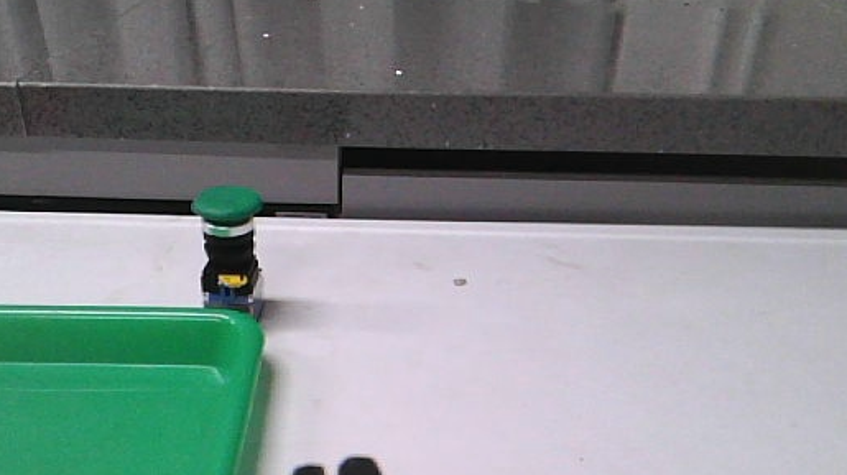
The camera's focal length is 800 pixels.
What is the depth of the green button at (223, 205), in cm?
42.9
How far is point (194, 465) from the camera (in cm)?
37.1
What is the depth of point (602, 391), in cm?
41.6
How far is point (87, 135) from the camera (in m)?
0.580
